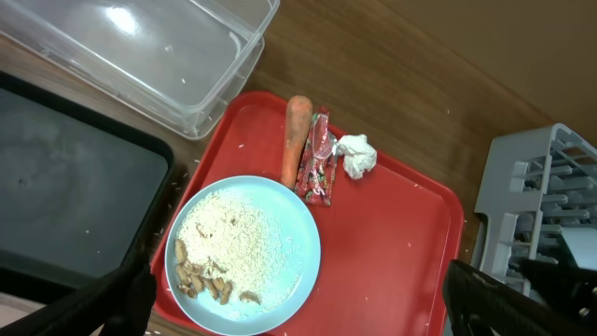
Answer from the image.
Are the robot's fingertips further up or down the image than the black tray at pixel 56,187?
In the image, the robot's fingertips appear further down.
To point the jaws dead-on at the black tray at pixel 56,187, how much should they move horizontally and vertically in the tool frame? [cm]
It's 26.0 cm to the left and 8.7 cm down in the gripper's frame.
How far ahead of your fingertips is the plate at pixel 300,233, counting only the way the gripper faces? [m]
The plate at pixel 300,233 is 0.247 m ahead.
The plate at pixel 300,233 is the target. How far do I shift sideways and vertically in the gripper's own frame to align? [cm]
In the end effector's frame, pointing the fingers straight at the plate at pixel 300,233 calls for a shift of 0.1 cm to the right and 17.8 cm down.
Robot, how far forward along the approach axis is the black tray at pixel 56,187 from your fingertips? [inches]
Around 8.2 in to go.
